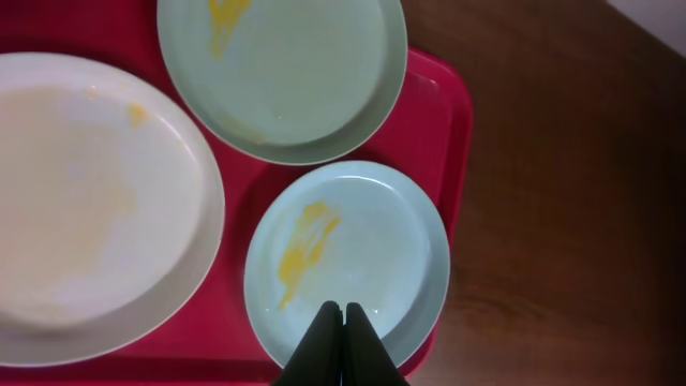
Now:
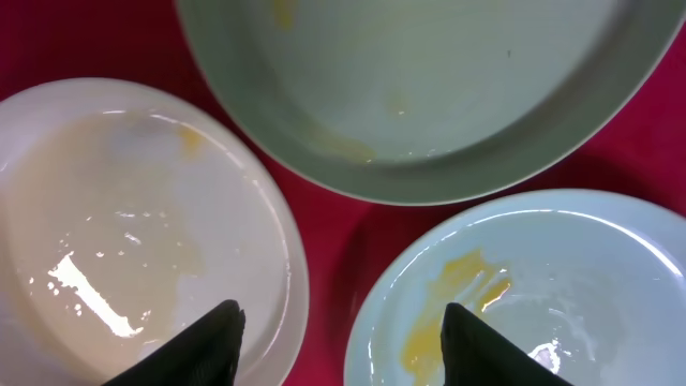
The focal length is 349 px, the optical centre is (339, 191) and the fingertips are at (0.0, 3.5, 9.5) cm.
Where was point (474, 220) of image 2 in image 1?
[321, 178]
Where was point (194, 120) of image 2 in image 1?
[146, 100]
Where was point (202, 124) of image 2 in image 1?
[152, 104]
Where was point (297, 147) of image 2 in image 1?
[222, 126]
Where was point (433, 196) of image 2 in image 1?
[300, 160]
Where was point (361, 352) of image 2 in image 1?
[253, 269]
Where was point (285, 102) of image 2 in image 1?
[214, 102]
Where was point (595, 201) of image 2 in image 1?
[378, 168]
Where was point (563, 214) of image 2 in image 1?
[364, 180]
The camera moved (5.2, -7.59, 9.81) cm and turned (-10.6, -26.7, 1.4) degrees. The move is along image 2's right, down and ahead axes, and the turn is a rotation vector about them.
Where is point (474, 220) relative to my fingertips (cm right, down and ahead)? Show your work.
Match in image 1: (321, 178)
Lens distortion: small
Without the rotation = (321, 178) rotated by (10.6, 26.7, -1.4) degrees = (494, 105)
Disparity in y = 105 - 220 = -115 px
Pixels from centre = 105 - 191 = -86 px
Depth = (focal length × move down - pixels from centre × move ahead) / disparity = (349 × (-7.59) - (-86) × 9.81) / (-115) = (-2648.91 - (-843.66)) / (-115) = -1805.25 / (-115) = 15.7 cm
Right of the camera = (x - centre x) × depth / focal length = (474 - 339) × 15.7 / 349 = 6.1 cm
Down from the camera = (y - centre y) × depth / focal length = (220 - 191) × 15.7 / 349 = 1.3 cm
From the fingertips = (right, down, depth) - fingertips = (6.1, 1.3, 15.7) - (0.0, 3.5, 9.5) = (6.1, -2.2, 6.2) cm
Between the fingers? no
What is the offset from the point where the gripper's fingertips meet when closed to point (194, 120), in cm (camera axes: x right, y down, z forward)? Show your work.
Match in image 1: (146, 100)
Lens distortion: small
Without the rotation = (146, 100) rotated by (10.6, 26.7, -1.4) degrees = (317, 46)
Disparity in x = 317 - 194 = 123 px
Pixels from centre = 317 - 339 = -22 px
Depth = (focal length × move right - pixels from centre × move ahead) / disparity = (349 × 5.2 - (-22) × 9.81) / 123 = (1814.8 - (-215.82)) / 123 = 2030.62 / 123 = 16.5 cm
Right of the camera = (x - centre x) × depth / focal length = (194 - 339) × 16.5 / 349 = -6.9 cm
Down from the camera = (y - centre y) × depth / focal length = (120 - 191) × 16.5 / 349 = -3.4 cm
From the fingertips = (right, down, depth) - fingertips = (-6.9, -3.4, 16.5) - (0.0, 3.5, 9.5) = (-6.9, -6.9, 7.0) cm
Between the fingers? no
